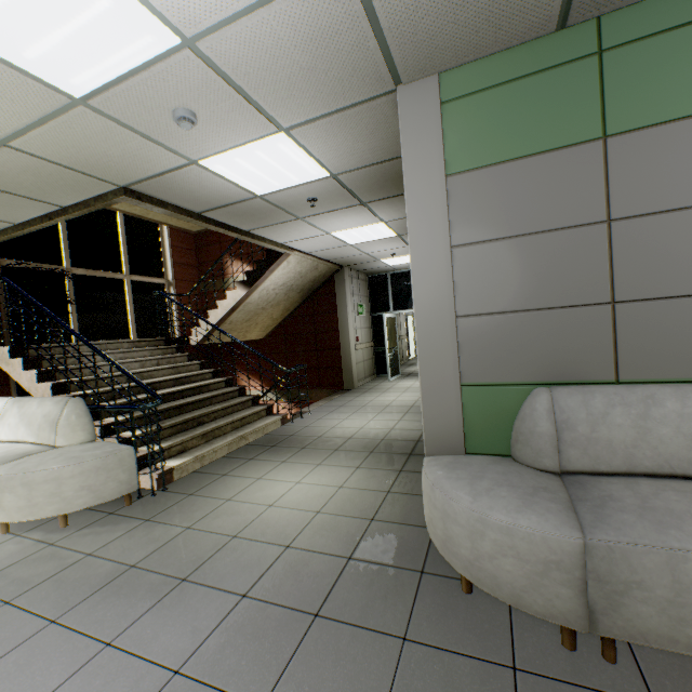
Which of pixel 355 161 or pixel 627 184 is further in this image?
pixel 355 161

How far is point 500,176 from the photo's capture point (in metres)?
2.32

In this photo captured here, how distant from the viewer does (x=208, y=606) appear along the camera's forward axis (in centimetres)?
207

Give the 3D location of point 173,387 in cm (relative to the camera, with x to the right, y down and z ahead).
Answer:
(-286, 69, 575)

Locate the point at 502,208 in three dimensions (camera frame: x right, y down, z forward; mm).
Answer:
(1052, -928, 2330)

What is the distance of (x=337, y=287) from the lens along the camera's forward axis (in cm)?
928

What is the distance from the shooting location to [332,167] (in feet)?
11.9

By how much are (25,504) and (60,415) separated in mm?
962

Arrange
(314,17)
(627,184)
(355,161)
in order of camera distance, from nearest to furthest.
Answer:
(314,17)
(627,184)
(355,161)

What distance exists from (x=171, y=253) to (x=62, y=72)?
28.8ft

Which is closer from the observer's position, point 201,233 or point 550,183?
point 550,183

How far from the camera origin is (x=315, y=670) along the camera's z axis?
162cm

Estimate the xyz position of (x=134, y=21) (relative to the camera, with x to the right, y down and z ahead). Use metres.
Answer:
(-1.11, -1.71, 1.82)

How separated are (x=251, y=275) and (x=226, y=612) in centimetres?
604

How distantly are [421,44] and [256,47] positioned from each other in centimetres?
100

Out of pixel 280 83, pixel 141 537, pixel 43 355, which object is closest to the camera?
pixel 280 83

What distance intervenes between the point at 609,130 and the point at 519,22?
0.83m

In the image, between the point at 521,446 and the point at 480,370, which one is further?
the point at 480,370

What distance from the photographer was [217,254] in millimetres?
10773

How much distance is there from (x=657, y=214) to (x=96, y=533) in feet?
15.6

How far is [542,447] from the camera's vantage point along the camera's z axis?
2.11 m

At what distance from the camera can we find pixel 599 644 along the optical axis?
1.63 m

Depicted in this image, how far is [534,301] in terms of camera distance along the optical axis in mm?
2297
